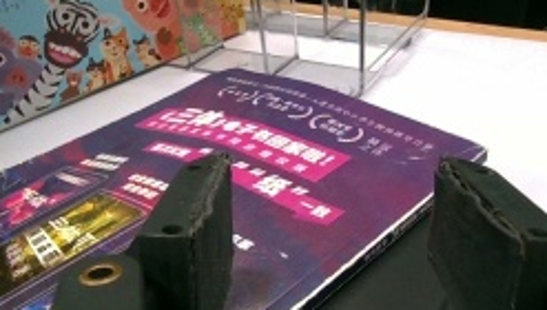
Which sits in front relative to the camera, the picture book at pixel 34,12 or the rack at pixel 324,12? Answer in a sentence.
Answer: Measured from the camera, the closer of the picture book at pixel 34,12 and the rack at pixel 324,12 is the picture book.
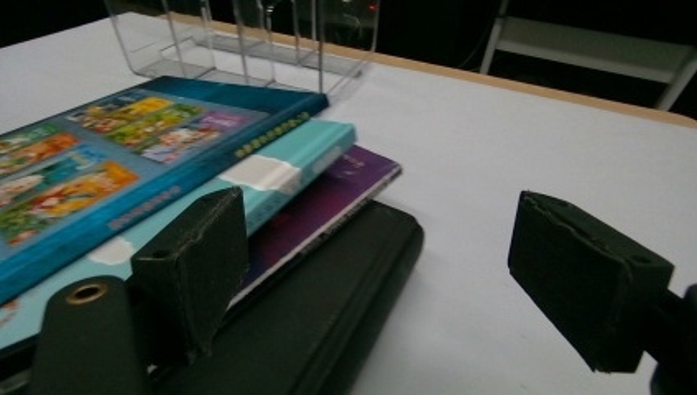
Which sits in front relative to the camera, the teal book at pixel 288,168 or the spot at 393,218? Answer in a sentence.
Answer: Measured from the camera, the closer of the teal book at pixel 288,168 and the spot at 393,218 is the teal book at pixel 288,168.
